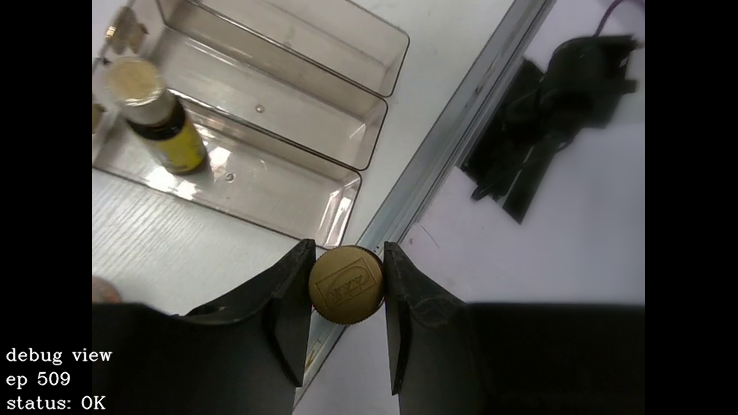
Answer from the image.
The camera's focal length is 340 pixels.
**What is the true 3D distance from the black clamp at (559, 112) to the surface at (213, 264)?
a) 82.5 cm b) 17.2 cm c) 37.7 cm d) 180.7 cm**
c

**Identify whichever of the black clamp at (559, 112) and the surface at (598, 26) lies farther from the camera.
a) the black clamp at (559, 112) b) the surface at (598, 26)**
b

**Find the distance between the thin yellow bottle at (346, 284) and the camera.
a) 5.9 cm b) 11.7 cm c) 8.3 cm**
b

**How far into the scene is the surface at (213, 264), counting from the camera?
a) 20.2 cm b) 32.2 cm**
b

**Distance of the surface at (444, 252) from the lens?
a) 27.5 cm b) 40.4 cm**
b

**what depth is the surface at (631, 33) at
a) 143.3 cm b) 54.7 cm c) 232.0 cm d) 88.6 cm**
b

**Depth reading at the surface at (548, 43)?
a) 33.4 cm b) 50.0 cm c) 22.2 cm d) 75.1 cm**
b

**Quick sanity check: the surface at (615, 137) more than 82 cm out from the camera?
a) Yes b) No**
b

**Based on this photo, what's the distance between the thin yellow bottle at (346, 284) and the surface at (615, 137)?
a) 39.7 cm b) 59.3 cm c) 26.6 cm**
b

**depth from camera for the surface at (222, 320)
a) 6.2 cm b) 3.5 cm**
a

